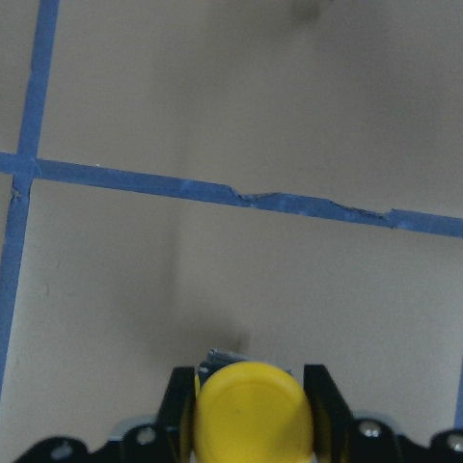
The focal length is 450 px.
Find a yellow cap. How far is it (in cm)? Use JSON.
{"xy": [254, 419], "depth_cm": 14.1}
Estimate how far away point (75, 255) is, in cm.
22.5
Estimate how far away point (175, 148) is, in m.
0.226
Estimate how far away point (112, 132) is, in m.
0.226
